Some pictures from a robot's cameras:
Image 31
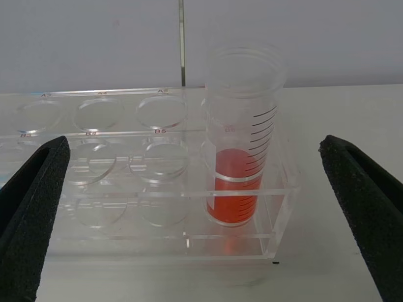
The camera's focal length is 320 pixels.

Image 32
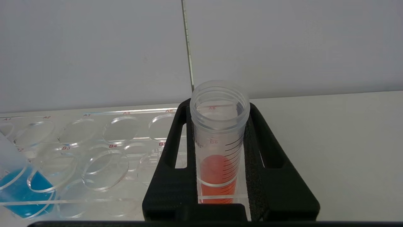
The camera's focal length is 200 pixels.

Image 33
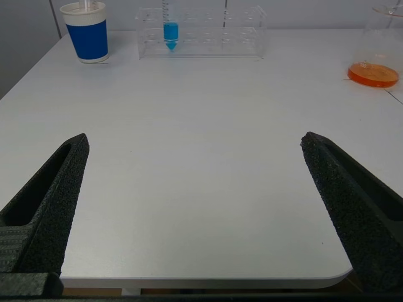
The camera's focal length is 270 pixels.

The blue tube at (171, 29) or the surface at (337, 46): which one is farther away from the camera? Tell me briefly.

The surface at (337, 46) is further away.

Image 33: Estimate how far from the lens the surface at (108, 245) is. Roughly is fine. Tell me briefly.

About 0.25 m from the camera.

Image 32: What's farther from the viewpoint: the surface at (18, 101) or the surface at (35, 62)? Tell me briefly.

The surface at (18, 101) is the more distant one.

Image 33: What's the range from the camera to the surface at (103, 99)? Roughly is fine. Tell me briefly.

I'd say 0.44 m.

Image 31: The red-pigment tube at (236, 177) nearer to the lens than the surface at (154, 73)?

yes

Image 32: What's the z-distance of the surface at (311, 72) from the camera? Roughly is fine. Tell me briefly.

0.28 m from the camera.

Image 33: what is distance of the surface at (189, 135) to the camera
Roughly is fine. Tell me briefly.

Approximately 0.38 m.

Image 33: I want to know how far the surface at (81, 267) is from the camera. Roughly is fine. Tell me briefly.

Approximately 0.24 m.

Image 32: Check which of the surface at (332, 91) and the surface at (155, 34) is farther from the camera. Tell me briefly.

The surface at (332, 91) is further away.

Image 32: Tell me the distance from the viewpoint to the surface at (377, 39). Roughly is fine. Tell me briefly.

About 0.25 m.

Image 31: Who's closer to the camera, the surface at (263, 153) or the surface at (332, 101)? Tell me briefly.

The surface at (263, 153) is nearer.

